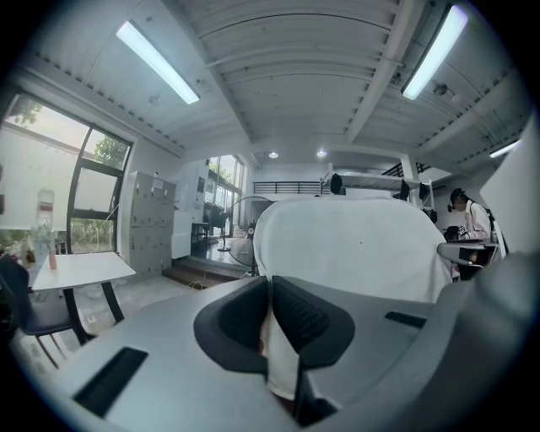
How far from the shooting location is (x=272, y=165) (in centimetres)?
602.0

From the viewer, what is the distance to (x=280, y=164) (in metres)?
5.930

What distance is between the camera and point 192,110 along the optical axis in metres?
1.816

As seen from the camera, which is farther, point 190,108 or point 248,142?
point 248,142

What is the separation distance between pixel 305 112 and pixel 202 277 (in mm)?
3703

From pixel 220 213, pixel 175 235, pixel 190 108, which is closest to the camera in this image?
pixel 190 108

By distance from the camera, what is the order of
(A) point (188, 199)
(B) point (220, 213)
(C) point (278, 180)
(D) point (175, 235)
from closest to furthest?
(D) point (175, 235)
(A) point (188, 199)
(B) point (220, 213)
(C) point (278, 180)

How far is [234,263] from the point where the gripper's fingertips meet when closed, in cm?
300.9

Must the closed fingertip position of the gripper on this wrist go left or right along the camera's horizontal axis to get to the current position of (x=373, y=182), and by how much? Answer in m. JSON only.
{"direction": "right", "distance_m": 1.888}

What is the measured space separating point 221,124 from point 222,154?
0.786 m

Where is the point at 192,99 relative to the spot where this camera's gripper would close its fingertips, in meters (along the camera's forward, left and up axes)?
(1.132, 1.015, 1.531)

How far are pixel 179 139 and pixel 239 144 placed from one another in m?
1.604

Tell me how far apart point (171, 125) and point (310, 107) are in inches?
111.13

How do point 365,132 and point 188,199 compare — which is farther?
point 188,199

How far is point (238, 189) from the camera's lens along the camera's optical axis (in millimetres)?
5694

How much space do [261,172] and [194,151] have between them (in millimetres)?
3452

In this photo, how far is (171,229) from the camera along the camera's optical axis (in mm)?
2542

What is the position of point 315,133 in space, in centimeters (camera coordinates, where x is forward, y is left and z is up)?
(247.9, -102.5, 168.1)

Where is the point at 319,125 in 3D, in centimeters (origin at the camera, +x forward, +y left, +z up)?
(220.1, -102.3, 170.9)

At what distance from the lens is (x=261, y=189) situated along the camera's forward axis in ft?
20.397

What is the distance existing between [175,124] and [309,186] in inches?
216.99

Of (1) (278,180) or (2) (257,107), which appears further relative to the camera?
(1) (278,180)

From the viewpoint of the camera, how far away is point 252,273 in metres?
1.604

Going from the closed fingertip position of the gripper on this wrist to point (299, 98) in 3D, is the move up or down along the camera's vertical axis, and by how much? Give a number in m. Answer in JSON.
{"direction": "up", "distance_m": 1.836}

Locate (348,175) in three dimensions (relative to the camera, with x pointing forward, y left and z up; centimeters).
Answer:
(176.2, -124.5, 53.4)

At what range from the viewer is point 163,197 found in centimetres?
230.2

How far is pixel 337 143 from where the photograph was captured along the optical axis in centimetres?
238.7
